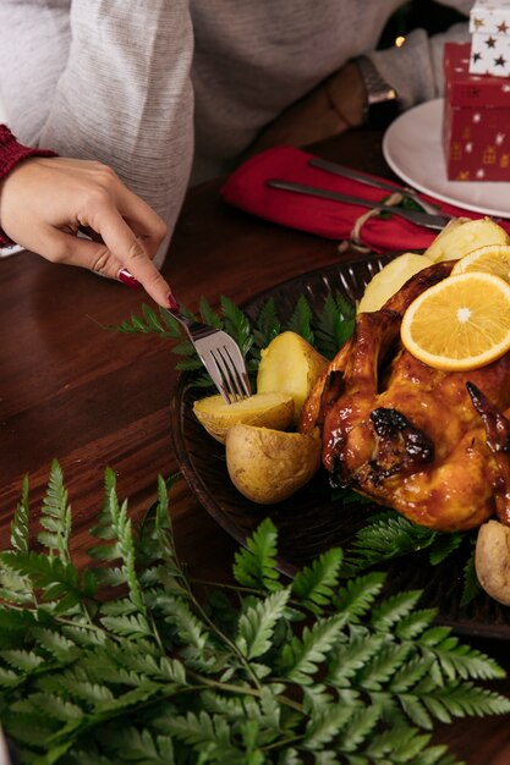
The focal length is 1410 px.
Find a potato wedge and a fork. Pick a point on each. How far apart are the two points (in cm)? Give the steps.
Potato wedge: at (245, 412), depth ~ 94.1 cm
Fork: at (373, 182), depth ~ 132.2 cm
Offset in the image plane ~ 23.9 cm
Depth offset = 132.2 - 94.1 = 38.1 cm
Total distance = sqrt(offset in the image plane**2 + depth offset**2) = sqrt(23.9**2 + 38.1**2) = 45.0 cm
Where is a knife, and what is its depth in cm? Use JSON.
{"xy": [363, 203], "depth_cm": 128.4}
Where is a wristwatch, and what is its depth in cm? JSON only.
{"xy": [377, 95], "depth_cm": 149.8}
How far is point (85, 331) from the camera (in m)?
1.152
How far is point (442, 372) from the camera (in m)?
0.907
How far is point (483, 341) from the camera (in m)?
0.906
